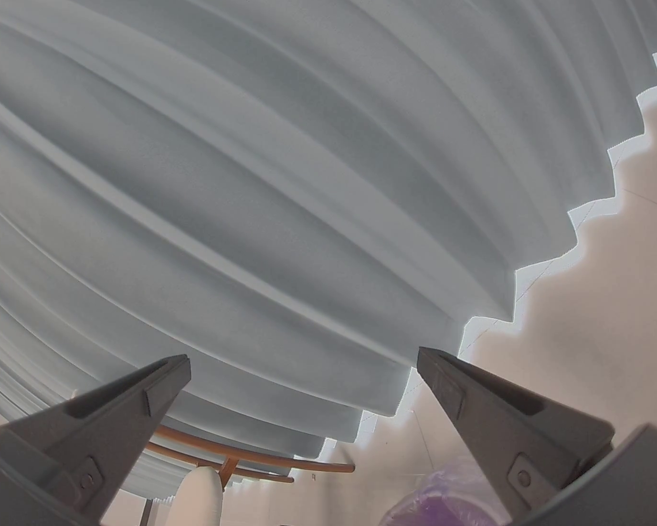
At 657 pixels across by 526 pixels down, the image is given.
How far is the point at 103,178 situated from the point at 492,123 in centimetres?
59.9

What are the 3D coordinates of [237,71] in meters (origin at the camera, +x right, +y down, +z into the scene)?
(-0.110, -0.236, 0.241)

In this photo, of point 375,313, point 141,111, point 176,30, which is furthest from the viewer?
point 375,313

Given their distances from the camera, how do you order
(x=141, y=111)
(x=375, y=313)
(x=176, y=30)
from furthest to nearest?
(x=375, y=313) → (x=141, y=111) → (x=176, y=30)

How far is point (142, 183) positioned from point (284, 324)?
1.236 ft

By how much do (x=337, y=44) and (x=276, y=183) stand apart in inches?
8.54

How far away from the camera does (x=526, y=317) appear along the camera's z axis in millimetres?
516

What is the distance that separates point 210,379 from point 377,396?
438 mm

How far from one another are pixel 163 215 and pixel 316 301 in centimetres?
27.9

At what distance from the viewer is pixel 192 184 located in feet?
1.08

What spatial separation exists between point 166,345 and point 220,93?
534 millimetres

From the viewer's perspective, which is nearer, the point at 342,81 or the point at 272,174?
the point at 342,81

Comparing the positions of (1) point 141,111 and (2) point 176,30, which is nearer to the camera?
(2) point 176,30

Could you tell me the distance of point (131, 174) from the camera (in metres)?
0.28

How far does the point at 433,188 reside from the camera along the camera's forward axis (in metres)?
0.38

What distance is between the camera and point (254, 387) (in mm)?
584

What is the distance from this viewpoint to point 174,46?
20.2 centimetres

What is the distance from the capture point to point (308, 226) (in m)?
0.41

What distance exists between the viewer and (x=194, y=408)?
600mm

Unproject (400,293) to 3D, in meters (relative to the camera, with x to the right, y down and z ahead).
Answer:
(0.152, 0.064, 0.520)

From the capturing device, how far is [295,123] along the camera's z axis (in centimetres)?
28.6

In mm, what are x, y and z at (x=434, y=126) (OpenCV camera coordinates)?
(158, -194, 317)
